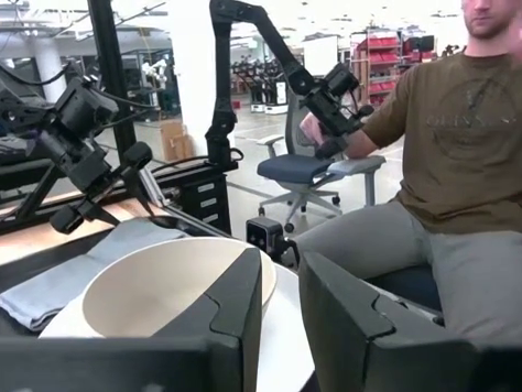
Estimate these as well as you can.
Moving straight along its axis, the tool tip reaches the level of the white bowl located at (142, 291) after 21.9 centimeters.
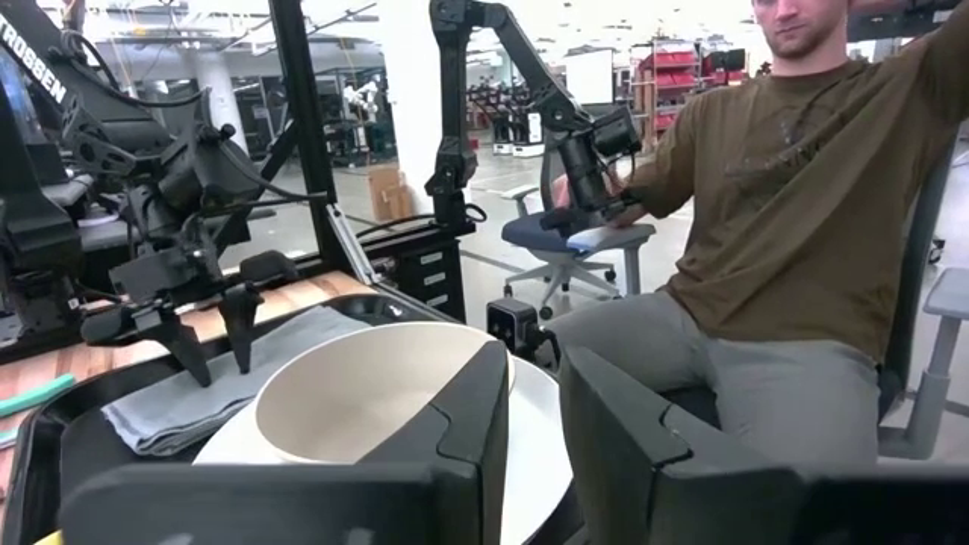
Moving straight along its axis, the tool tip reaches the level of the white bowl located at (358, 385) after 23.8 centimeters.
